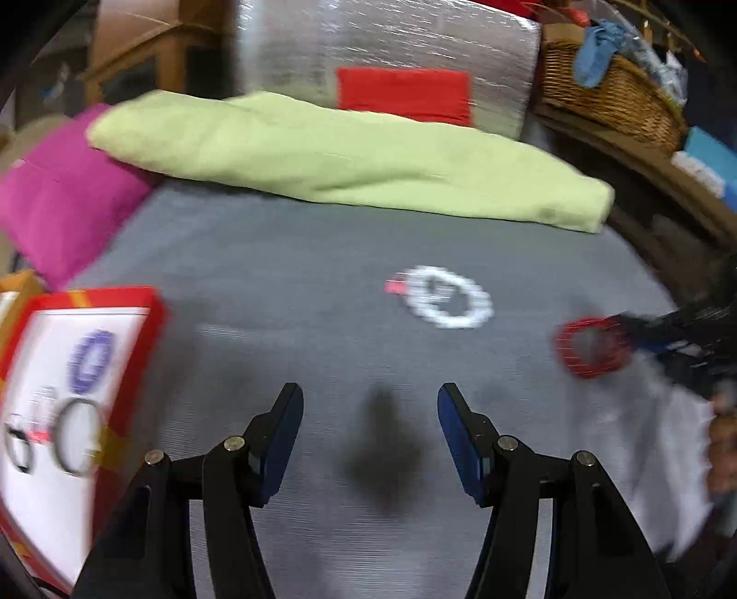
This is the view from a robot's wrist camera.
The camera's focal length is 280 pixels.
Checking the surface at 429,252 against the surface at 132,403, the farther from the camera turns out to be the surface at 429,252.
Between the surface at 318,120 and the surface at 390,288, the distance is twenty-seven centimetres.
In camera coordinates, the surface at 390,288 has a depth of twenty-four centimetres.
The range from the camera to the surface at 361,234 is thirty centimetres.
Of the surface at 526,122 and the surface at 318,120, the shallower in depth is the surface at 318,120.
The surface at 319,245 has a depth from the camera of twenty-eight centimetres.
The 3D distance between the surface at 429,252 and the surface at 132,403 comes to twenty-nine centimetres.
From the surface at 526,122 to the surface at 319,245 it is one hundred one centimetres.
